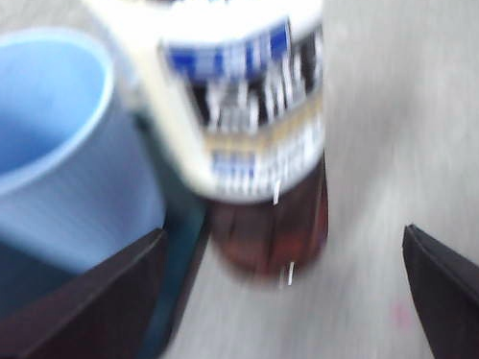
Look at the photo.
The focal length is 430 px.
in-plane offset from the gripper's centerline to the dark tea bottle at [224, 92]: Left by 1.6 cm / up by 4.4 cm.
the blue cup at [41, 150] lateral offset relative to the gripper: Left by 12.5 cm.
remaining stroke from the fingertips to the blue cup at [41, 150]: 10.3 cm.
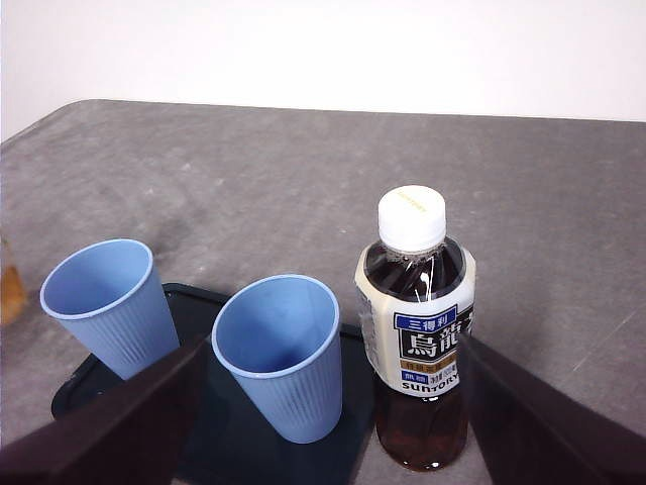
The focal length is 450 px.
in-plane offset from the gripper's centerline to the tray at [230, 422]: Left by 7.9 cm / down by 19.0 cm.
the dark tea bottle lateral offset relative to the gripper: Right by 4.0 cm.
remaining stroke from the fingertips to the tray: 17.7 cm.
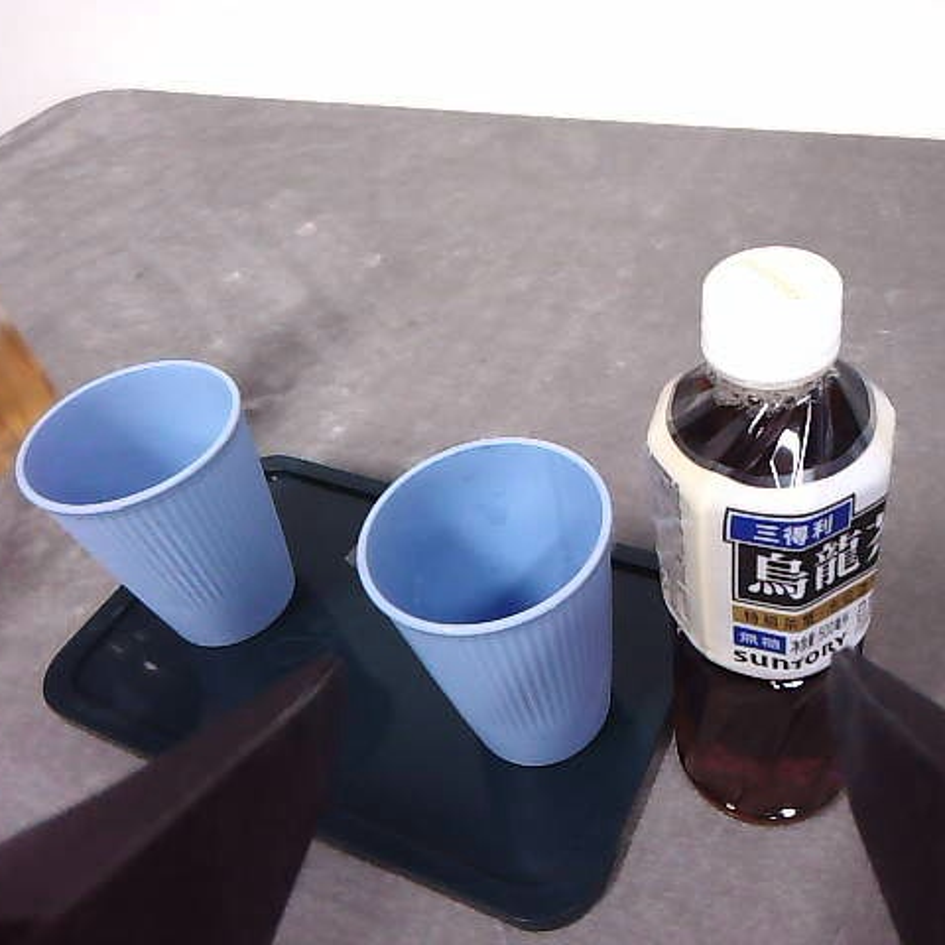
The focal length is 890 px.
the dark oolong bottle at [770, 532] lateral offset relative to the gripper: Right by 4.2 cm.
remaining stroke from the fingertips to the dark oolong bottle at [770, 532]: 8.3 cm.
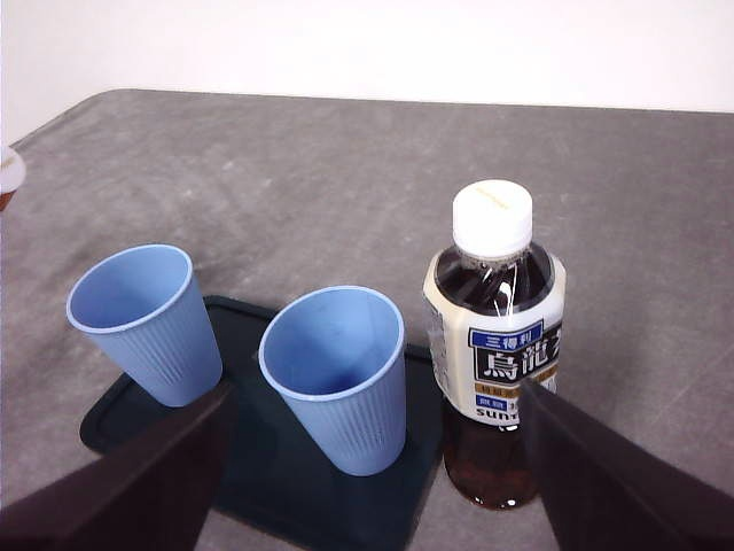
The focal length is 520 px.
the dark bottle at [492, 343] lateral offset relative to the gripper: Right by 4.7 cm.
remaining stroke from the fingertips to the dark bottle at [492, 343]: 8.2 cm.
